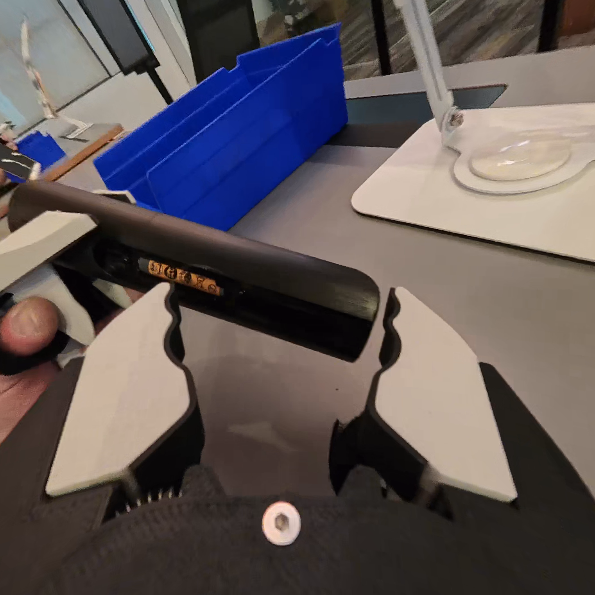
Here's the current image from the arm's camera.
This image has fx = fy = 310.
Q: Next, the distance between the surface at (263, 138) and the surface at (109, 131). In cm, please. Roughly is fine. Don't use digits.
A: One hundred sixty-two centimetres
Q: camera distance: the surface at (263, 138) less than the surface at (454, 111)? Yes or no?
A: No
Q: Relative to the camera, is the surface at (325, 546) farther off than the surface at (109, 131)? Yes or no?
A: No
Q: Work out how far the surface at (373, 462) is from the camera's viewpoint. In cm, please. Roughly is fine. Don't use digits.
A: Seven centimetres
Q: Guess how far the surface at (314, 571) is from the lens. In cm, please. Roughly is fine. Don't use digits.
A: Four centimetres
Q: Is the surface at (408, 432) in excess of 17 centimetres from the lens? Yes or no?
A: No
